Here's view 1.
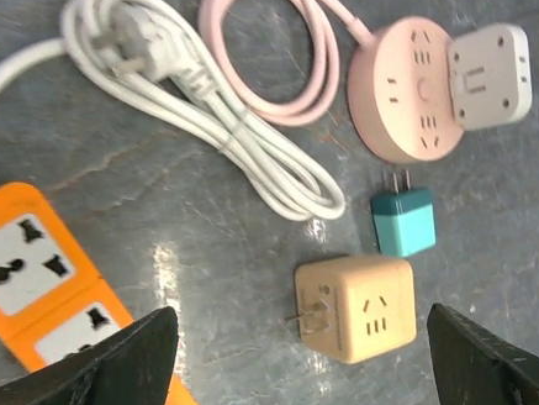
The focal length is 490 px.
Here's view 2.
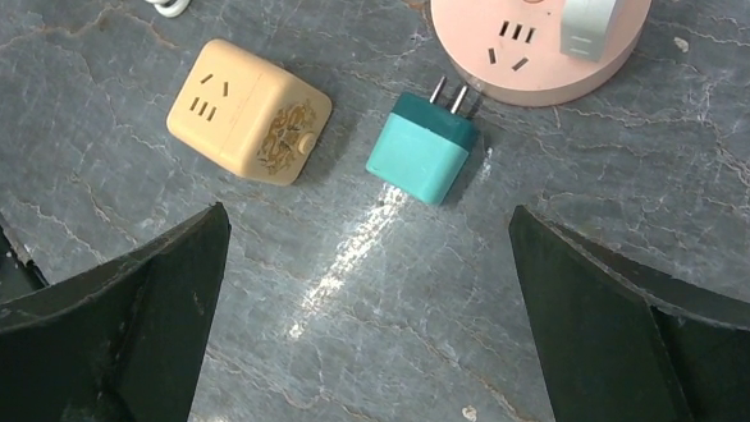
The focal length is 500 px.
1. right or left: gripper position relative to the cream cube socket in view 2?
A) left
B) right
B
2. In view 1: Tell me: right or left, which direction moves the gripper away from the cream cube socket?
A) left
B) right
A
